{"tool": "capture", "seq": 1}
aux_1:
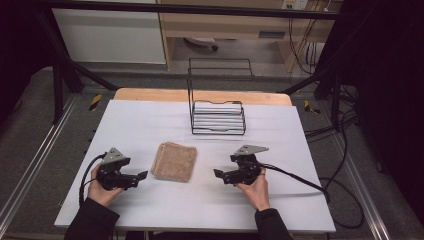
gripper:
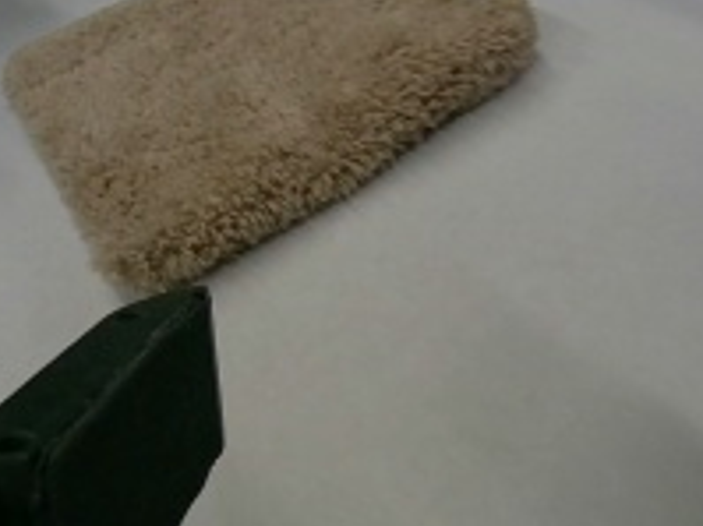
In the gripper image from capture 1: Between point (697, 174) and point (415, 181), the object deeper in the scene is point (415, 181).
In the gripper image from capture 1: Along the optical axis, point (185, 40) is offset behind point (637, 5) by 0.038 meters.
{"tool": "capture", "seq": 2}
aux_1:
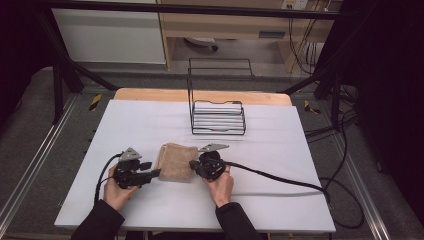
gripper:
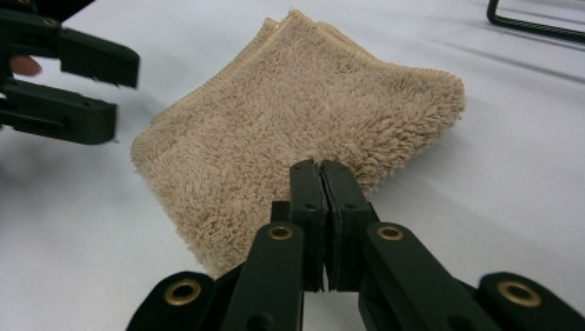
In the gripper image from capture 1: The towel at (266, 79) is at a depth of 0.216 meters.
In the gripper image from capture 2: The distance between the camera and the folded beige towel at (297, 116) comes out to 0.150 meters.
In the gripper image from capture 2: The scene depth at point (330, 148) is 0.126 meters.
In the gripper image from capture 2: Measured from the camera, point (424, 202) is 0.126 meters away.
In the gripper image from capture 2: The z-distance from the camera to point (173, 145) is 0.170 meters.
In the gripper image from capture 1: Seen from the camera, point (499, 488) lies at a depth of 0.140 meters.
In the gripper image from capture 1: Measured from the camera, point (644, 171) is 0.173 meters away.
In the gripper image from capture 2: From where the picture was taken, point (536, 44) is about 0.152 meters away.
